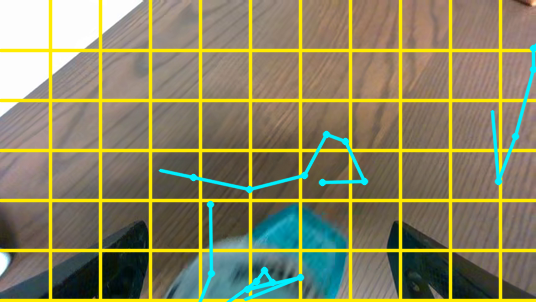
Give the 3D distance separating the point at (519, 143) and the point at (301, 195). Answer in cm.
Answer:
20cm
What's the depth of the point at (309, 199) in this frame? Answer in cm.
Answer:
23cm
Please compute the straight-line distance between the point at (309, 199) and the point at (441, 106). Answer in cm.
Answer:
16cm
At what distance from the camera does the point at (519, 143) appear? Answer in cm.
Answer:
23cm
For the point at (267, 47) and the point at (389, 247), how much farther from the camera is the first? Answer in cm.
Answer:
22cm
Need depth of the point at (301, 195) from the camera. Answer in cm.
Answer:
23cm
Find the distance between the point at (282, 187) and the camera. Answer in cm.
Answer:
24cm
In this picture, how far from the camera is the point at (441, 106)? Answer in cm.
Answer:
26cm
